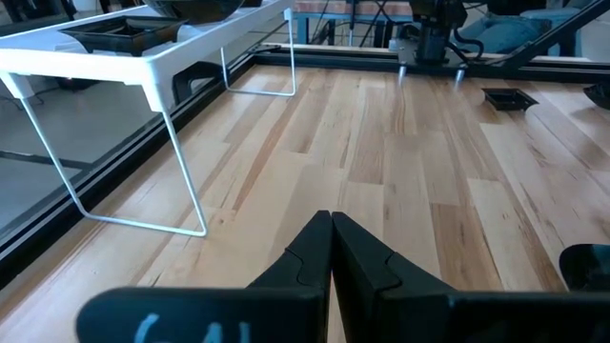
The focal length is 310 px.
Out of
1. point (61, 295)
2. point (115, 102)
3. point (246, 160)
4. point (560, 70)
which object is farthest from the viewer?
point (115, 102)

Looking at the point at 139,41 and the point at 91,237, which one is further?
the point at 91,237

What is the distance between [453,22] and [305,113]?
32.8 centimetres

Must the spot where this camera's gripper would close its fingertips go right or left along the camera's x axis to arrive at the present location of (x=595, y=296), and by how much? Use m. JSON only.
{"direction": "right", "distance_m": 0.024}

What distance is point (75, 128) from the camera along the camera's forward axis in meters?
2.27

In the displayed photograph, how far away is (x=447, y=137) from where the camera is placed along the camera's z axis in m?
0.42

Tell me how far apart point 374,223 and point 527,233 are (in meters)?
0.14

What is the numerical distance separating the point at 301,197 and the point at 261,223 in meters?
0.05

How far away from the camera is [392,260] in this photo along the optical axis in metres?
0.07

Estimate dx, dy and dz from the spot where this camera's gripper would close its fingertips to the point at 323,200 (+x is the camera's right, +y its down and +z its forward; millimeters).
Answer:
(6, 6, 203)

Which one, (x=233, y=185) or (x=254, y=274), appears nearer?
(x=254, y=274)

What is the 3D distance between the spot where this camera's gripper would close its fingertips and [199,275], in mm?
172

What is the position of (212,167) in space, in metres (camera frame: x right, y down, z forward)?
(-0.112, -0.010, 0.362)

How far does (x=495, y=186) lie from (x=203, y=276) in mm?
305

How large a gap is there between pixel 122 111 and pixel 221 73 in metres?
2.42

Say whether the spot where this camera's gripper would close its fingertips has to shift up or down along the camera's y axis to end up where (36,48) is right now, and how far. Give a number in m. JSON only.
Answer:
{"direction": "up", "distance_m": 0.103}

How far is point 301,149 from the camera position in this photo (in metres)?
0.39

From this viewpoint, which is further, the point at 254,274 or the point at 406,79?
the point at 406,79

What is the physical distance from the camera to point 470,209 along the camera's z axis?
301 mm

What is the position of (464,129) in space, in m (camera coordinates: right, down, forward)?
(0.224, -0.067, 0.438)

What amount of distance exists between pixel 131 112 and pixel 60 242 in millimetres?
2608

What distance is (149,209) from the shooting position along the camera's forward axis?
30.2 centimetres

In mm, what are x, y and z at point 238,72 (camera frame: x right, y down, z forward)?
(-134, -201, 602)

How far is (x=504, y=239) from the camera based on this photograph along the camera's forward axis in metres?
0.27

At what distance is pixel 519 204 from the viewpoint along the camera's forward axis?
1.003 feet

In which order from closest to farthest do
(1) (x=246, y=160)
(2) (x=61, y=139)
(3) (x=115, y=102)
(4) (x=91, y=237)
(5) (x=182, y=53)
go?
(5) (x=182, y=53), (4) (x=91, y=237), (1) (x=246, y=160), (2) (x=61, y=139), (3) (x=115, y=102)

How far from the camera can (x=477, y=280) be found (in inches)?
9.25
